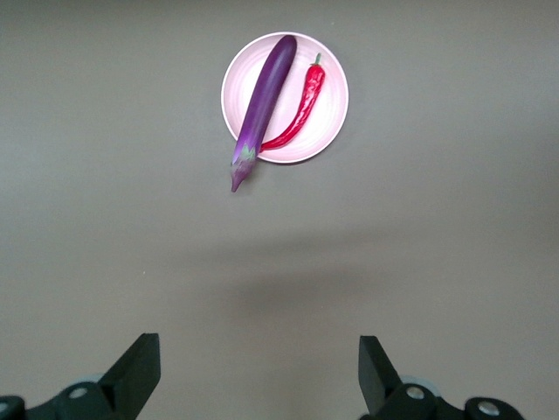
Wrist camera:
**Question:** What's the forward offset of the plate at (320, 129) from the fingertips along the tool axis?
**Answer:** about 39.9 cm

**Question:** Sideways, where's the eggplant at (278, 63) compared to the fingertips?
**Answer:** right by 0.4 cm

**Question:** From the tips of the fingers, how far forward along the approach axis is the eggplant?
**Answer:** about 36.3 cm

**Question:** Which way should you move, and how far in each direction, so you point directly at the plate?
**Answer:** right by 7.2 cm, up by 16.5 cm

